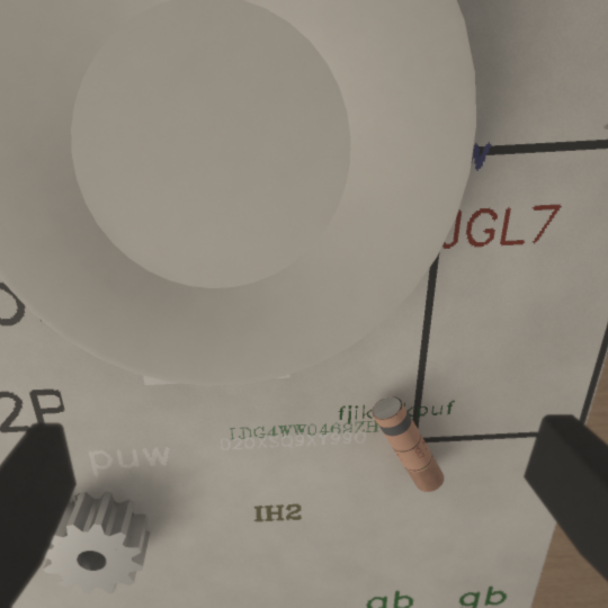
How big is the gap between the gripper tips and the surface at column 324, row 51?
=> roughly 5.1 in
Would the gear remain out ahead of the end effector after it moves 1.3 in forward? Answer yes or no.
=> yes
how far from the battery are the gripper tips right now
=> roughly 5.4 in
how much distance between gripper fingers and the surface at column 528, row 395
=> roughly 6.9 in
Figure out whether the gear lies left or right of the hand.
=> left
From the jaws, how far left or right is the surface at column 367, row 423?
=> right: 1.9 in
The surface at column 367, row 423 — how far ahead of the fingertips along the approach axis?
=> roughly 4.2 in
